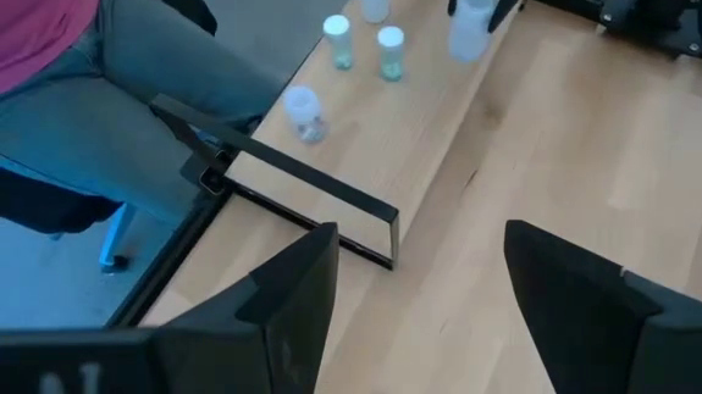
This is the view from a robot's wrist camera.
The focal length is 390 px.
How wide should I open the fingers to get around the small whitish bottle near (299, 99), in cm? Round it. Reply in plain English.
Maybe 3 cm.
Camera distance of the small whitish bottle near (299, 99), in cm? Round it. Reply in plain English.
The small whitish bottle near (299, 99) sits about 37 cm away.
